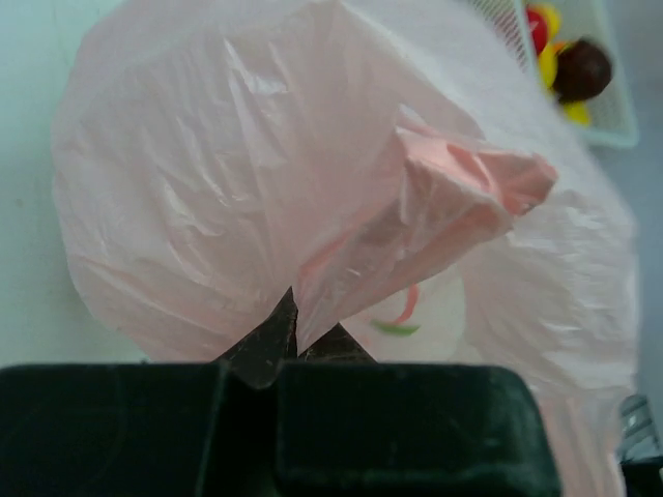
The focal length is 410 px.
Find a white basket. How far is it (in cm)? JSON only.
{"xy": [611, 124], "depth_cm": 64.1}
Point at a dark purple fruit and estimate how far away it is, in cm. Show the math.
Pixel: (585, 66)
Edge pixels: (567, 46), (592, 96)
Span in the image = sqrt((592 - 567)^2 + (96 - 46)^2) = 56 px
Physical span ≈ 8.1 cm
Depth = focal length * physical span / span in the image = 410 * 8.1 / 56 = 59.3 cm
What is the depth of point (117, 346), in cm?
30.1
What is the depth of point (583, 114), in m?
0.648
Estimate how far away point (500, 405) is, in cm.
3.2
